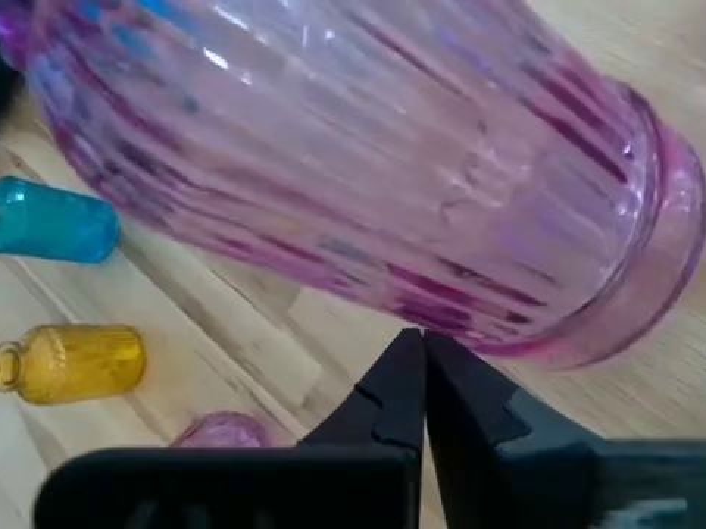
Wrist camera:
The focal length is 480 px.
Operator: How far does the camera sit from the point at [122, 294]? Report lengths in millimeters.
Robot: 443 mm
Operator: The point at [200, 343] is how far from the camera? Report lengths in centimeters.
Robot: 39.9 cm
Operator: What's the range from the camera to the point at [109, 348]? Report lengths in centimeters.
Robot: 39.3 cm
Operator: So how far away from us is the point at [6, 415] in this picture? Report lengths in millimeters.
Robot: 494 mm
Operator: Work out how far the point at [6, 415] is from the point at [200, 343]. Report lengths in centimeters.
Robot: 25.8 cm
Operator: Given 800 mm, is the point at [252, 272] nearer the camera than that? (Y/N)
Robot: Y
